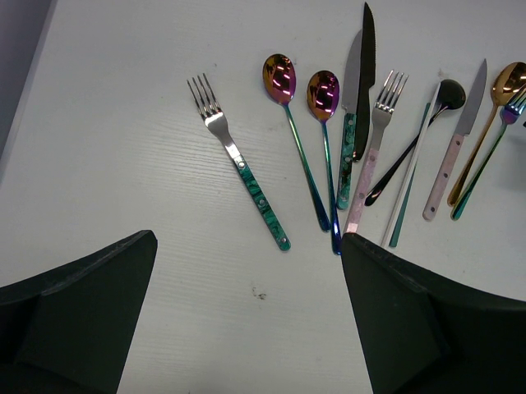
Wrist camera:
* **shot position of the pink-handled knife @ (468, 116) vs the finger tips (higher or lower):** higher
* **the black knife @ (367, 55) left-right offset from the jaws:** right by 13.7 cm
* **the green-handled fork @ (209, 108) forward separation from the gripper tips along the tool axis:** 22.7 cm
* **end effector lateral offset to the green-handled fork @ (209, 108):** left by 5.2 cm
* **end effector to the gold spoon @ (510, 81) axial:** 28.2 cm
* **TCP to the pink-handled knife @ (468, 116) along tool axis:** 25.2 cm
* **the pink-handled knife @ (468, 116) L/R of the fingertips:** right
